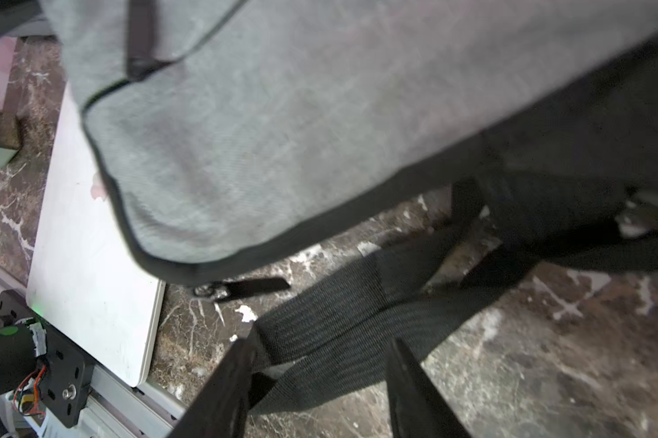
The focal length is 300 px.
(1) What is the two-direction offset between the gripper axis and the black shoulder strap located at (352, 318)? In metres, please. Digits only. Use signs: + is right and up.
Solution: 0.023, -0.068
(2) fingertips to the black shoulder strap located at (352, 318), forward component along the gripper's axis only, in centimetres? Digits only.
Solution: 7.2
